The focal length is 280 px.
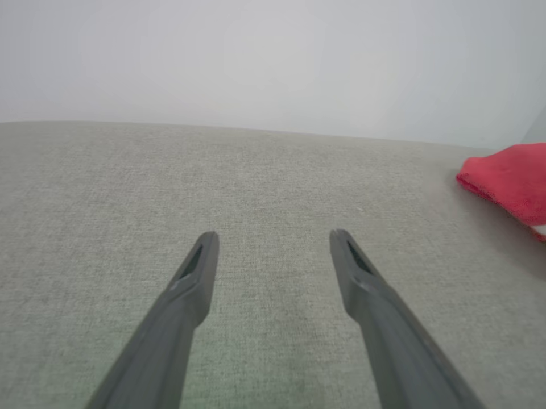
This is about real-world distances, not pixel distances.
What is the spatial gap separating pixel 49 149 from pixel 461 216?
0.373 metres

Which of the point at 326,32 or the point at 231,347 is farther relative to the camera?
the point at 326,32

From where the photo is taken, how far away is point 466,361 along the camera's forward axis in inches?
5.47

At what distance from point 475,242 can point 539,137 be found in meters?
0.630

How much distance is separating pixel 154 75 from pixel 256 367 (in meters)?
0.460

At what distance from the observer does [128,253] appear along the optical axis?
0.556ft

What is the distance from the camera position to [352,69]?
0.480 metres

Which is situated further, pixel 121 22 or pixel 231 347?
pixel 121 22

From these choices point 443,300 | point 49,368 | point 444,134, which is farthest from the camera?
point 444,134

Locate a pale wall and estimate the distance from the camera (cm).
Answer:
(255, 57), 44.6 cm

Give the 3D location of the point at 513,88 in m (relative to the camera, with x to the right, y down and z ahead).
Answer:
(0.491, -0.236, 0.543)

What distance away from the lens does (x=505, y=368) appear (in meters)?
0.138

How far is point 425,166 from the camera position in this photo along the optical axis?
0.295 metres

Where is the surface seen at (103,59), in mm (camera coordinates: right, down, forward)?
(-261, -222, 420)

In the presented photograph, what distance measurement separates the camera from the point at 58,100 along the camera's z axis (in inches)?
17.66

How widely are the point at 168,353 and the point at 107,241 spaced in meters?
0.139

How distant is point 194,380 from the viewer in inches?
4.85

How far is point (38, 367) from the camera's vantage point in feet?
0.397
